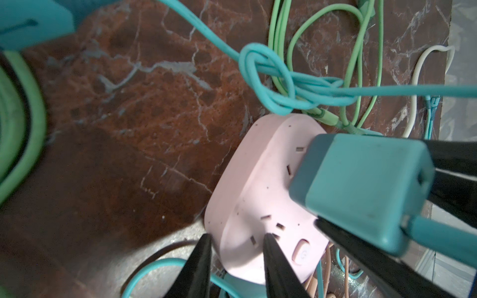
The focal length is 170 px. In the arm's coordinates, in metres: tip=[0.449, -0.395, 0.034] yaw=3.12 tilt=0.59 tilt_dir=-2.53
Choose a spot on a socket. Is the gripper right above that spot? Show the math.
Socket: pixel (258, 196)
Going straight down, the gripper lands at: (235, 244)
Gap right in the picture ≈ 0.010 m
Gap up in the picture ≈ 0.027 m
Picture right, in the arm's axes = (cos(yaw), sin(yaw)) = (cos(3.12), sin(3.12)) = (-1.000, 0.022)
Picture up, in the arm's axes = (-sin(yaw), cos(yaw)) = (-0.022, -1.000)
Move = gap right × picture right + gap up × picture up = 0.010 × (-1.000, 0.022) + 0.027 × (-0.022, -1.000) = (-0.011, -0.027) m
Target = tip + move = (0.449, -0.395) + (-0.011, -0.027) = (0.438, -0.422) m
Distance to move = √((-0.011)² + (-0.027)²) = 0.029 m
Lined up (within 0.02 m)? 0.029 ≥ 0.02, so no
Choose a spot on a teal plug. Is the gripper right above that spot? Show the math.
Teal plug: pixel (361, 190)
Going straight down, the gripper lands at: (235, 244)
Gap right in the picture ≈ 0.032 m
Gap up in the picture ≈ 0.039 m
Picture right, in the arm's axes = (cos(yaw), sin(yaw)) = (cos(3.12), sin(3.12)) = (-1.000, 0.022)
Picture up, in the arm's axes = (-sin(yaw), cos(yaw)) = (-0.022, -1.000)
Move = gap right × picture right + gap up × picture up = 0.032 × (-1.000, 0.022) + 0.039 × (-0.022, -1.000) = (-0.033, -0.038) m
Target = tip + move = (0.449, -0.395) + (-0.033, -0.038) = (0.416, -0.433) m
Distance to move = √((-0.033)² + (-0.038)²) = 0.050 m
Lined up (within 0.02 m)? 0.050 ≥ 0.02, so no
